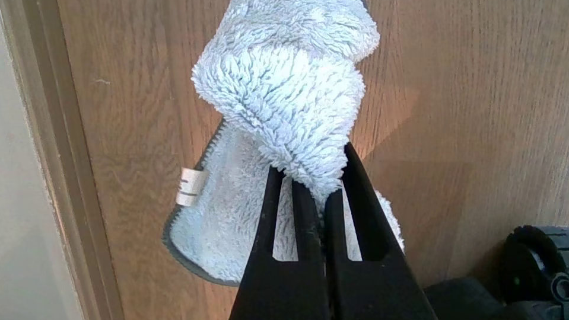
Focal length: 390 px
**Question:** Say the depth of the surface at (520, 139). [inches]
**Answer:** 19 inches

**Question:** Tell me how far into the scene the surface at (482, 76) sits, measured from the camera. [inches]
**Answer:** 18 inches

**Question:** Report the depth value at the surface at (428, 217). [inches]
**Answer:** 21 inches

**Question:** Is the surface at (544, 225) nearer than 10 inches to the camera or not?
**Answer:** No

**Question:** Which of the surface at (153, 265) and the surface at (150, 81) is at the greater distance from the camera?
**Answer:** The surface at (153, 265)

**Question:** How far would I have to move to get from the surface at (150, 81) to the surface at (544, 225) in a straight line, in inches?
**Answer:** 22 inches

